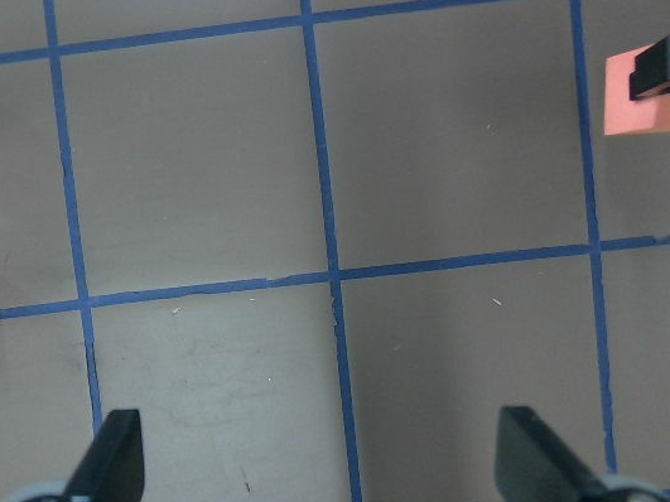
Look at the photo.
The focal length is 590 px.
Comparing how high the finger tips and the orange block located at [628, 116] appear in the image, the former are lower.
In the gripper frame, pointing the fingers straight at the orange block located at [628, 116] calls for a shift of 9.0 inches to the right and 3.8 inches up.
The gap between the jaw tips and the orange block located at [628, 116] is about 14.9 inches.
